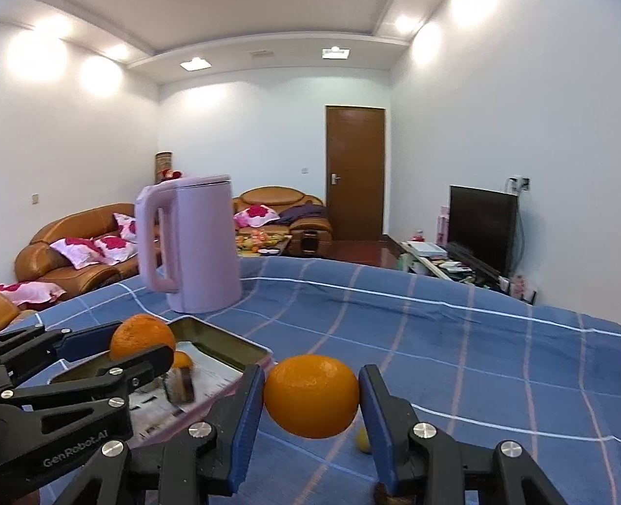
**Could you check if the tin at pixel (x=228, y=345) is closer to the camera than 0.5 ft?
[A] Yes
[B] No**
B

**Estimate depth: the dark sliced fruit at pixel (x=180, y=386).
[A] 0.1 ft
[B] 0.4 ft
[C] 0.8 ft
[D] 0.2 ft**
C

**How far from the camera would you say the television at pixel (x=482, y=227) is?
[A] 9.0 ft
[B] 5.2 ft
[C] 15.6 ft**
B

**Give me the depth of the surface at (x=281, y=119).
[A] 13.5 ft
[B] 3.7 ft
[C] 2.0 ft
[D] 7.1 ft**
A

**the camera and the surface at (x=417, y=179) more than 6 ft apart?
[A] Yes
[B] No**
A

**Any idea how far the dark sliced fruit at pixel (x=180, y=386) is from the television at pixel (x=482, y=227)?
[A] 3.9 ft
[B] 5.9 ft**
B

